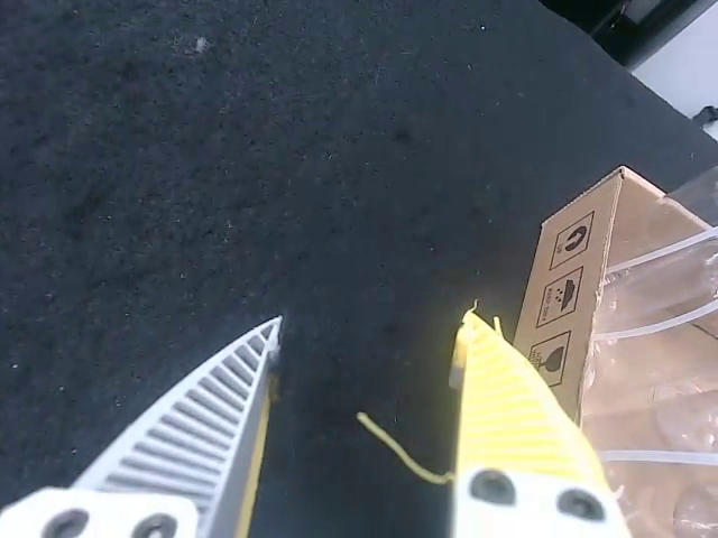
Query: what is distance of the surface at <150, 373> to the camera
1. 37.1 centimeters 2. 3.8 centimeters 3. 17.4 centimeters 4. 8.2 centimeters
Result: 3. 17.4 centimeters
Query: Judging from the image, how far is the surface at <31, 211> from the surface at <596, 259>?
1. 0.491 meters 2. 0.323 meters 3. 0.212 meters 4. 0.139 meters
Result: 3. 0.212 meters
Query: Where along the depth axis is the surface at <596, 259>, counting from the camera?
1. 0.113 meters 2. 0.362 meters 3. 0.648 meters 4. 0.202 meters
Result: 4. 0.202 meters
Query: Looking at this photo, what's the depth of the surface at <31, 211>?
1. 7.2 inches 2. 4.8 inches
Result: 1. 7.2 inches
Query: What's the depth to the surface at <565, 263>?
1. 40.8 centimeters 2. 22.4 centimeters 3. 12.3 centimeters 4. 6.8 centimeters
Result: 2. 22.4 centimeters
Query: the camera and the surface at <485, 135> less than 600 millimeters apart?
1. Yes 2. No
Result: 1. Yes
